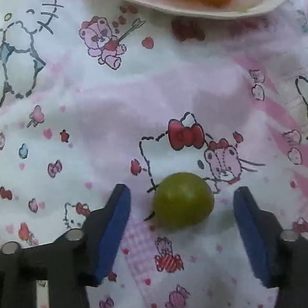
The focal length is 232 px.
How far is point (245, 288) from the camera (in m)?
0.109
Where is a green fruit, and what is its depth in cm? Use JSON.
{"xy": [183, 206], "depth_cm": 10.8}
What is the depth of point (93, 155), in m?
0.123
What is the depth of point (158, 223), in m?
0.122
